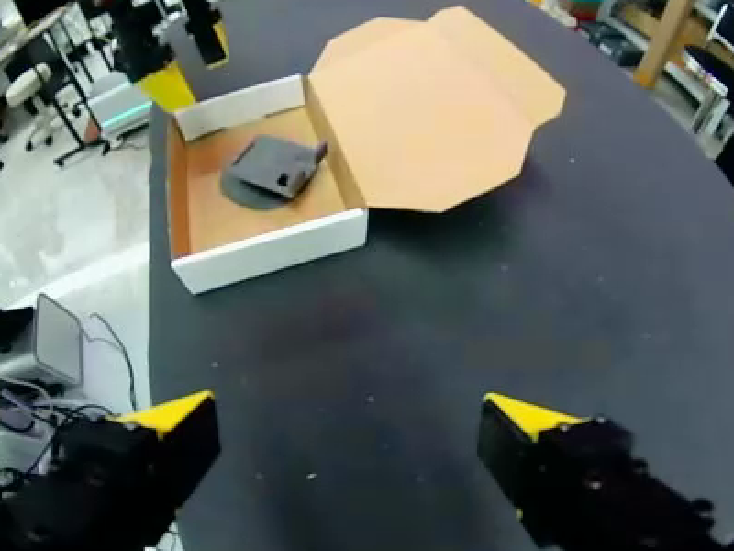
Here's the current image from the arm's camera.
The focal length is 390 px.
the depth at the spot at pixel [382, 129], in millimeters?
Approximately 295 mm.
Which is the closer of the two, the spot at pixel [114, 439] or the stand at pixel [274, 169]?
The spot at pixel [114, 439].
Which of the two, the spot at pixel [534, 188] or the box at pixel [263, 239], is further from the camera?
The spot at pixel [534, 188].
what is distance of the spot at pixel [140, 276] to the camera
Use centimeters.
Approximately 113.3 cm.
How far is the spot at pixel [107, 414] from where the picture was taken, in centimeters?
Approximately 82.6 cm.
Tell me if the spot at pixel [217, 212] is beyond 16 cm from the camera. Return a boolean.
True
